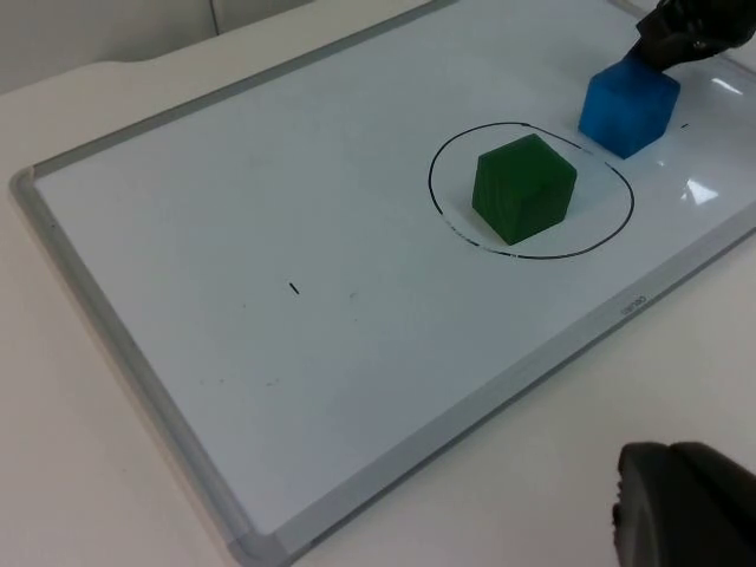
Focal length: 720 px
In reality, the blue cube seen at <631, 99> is 7.1 centimetres wide.
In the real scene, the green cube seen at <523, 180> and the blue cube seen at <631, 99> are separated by 12.9 centimetres, point to point.
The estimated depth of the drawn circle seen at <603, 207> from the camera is 54.3 centimetres.
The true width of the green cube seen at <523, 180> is 7.3 centimetres.
